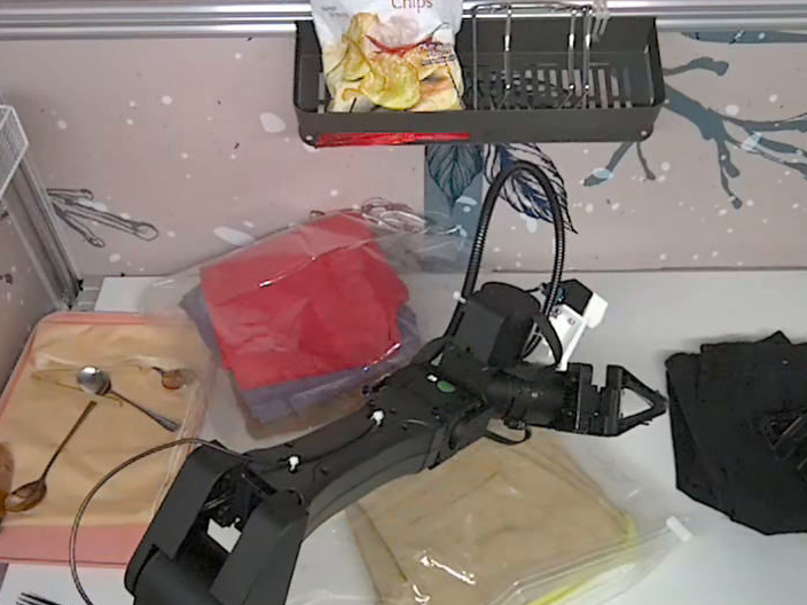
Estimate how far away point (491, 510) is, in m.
0.875
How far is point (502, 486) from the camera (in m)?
0.912
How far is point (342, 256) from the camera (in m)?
1.084
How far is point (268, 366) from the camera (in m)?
1.011
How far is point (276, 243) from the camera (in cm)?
116.6
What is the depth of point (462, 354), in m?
0.732
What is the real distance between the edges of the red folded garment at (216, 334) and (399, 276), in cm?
24.1
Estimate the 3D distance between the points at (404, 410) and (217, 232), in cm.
67.0
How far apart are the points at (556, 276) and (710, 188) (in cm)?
50.8
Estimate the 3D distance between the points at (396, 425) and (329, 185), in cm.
61.8
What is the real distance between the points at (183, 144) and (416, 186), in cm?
32.2
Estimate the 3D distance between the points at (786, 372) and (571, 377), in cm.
42.0
